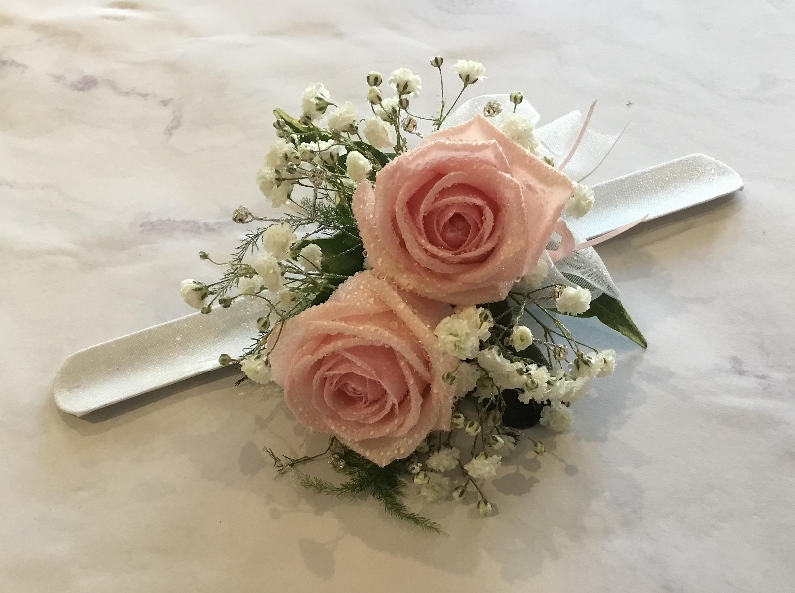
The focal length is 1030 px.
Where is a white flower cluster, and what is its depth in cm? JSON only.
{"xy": [277, 172], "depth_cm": 29.9}
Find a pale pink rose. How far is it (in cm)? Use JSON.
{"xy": [460, 214], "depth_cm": 26.7}
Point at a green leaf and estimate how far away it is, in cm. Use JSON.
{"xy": [615, 318], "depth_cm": 32.4}
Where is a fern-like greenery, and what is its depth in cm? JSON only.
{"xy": [361, 482], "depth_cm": 30.8}
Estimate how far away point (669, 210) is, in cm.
35.7
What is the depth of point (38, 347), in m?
0.346
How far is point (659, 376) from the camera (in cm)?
32.7
